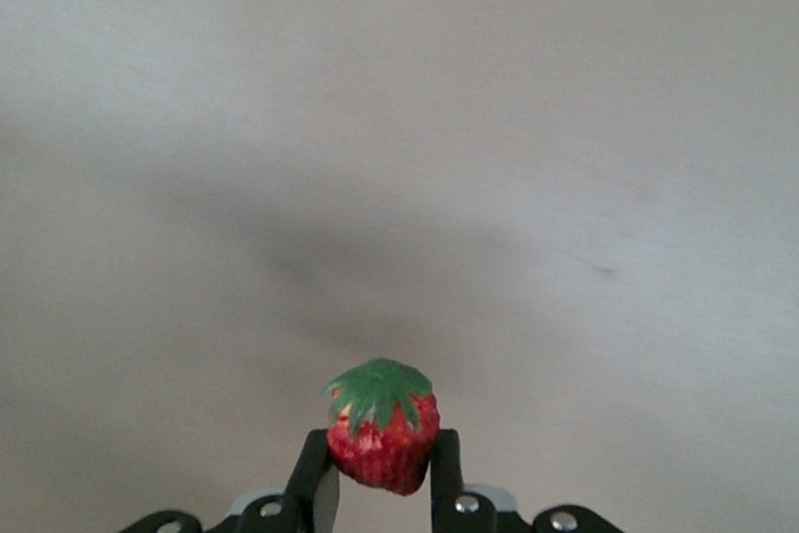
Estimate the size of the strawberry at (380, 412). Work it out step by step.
Physical size ≈ 3.3 cm
Edge pixels: (362, 484), (394, 361)
Apparent size = √((394 − 362)² + (484 − 361)²) = 127 px
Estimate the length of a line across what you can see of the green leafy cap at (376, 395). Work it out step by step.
Physical size ≈ 2.6 cm
Edge pixels: (333, 399), (431, 390)
Apparent size = √((431 − 333)² + (399 − 390)²) = 98 px
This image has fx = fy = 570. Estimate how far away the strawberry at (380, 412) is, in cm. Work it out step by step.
Distance from the camera = focal length × physical size ÷ apparent size = 570 × 3.3 ÷ 127 = 14.8 cm
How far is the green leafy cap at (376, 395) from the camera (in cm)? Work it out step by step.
Distance from the camera = focal length × physical size ÷ apparent size = 570 × 2.6 ÷ 98 = 15.1 cm
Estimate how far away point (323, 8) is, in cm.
31.9
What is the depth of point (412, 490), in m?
0.146
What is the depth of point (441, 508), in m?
0.117
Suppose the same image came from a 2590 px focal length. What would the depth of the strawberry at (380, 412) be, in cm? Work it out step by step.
Distance from the camera = focal length × physical size ÷ apparent size = 2590 × 3.3 ÷ 127 = 67.3 cm
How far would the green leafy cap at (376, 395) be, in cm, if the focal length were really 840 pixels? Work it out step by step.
Distance from the camera = focal length × physical size ÷ apparent size = 840 × 2.6 ÷ 98 = 22.3 cm
